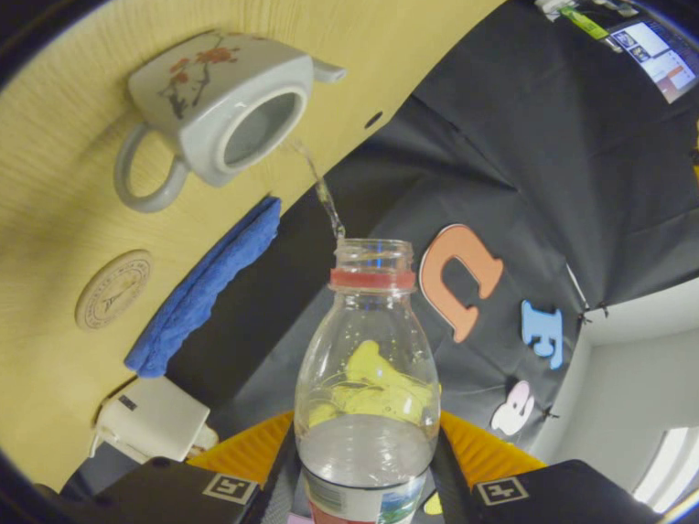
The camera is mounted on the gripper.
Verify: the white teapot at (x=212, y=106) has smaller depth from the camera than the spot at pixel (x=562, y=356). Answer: yes
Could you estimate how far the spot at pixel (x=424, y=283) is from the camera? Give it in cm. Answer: 81.0 centimetres
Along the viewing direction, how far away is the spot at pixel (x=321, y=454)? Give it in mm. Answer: 87 millimetres
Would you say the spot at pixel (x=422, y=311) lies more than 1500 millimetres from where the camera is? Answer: no
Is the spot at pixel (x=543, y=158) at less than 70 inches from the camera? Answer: yes
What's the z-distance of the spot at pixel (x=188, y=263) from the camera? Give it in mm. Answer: 387 millimetres
